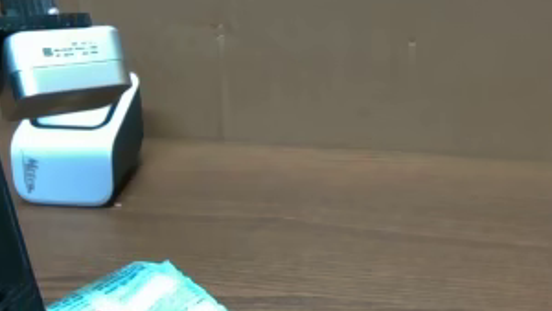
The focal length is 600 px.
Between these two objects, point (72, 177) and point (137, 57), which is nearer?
point (72, 177)

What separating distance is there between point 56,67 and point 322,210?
12.95 inches

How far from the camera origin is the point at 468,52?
1.864ft

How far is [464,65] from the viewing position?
574 millimetres

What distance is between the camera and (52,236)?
482mm

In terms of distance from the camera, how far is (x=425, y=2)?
0.56 m

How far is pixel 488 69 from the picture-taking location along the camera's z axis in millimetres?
571

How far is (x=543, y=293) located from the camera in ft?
1.32

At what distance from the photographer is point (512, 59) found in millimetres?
562

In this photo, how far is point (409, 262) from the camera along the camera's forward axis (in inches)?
17.31

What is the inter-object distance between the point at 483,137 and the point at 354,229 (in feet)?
0.67

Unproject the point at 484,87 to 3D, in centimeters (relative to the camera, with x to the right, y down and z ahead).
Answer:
(20.6, -6.7, 57.8)

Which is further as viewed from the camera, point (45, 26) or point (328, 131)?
point (328, 131)

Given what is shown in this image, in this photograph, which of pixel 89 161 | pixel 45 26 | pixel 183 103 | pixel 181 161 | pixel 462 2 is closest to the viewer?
pixel 45 26

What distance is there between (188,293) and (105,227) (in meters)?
0.28

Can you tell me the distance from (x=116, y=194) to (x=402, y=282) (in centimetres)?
26.0

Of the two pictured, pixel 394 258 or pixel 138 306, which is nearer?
pixel 138 306

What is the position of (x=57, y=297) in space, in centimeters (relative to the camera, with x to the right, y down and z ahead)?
(-14.7, 9.6, 40.9)

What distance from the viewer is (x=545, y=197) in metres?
0.53

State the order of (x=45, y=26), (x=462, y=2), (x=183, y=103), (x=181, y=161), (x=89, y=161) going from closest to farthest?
(x=45, y=26), (x=89, y=161), (x=462, y=2), (x=181, y=161), (x=183, y=103)

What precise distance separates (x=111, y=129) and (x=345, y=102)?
234mm

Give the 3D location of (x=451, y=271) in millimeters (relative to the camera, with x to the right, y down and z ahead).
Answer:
(128, 84, 426)

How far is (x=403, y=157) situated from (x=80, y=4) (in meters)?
0.37
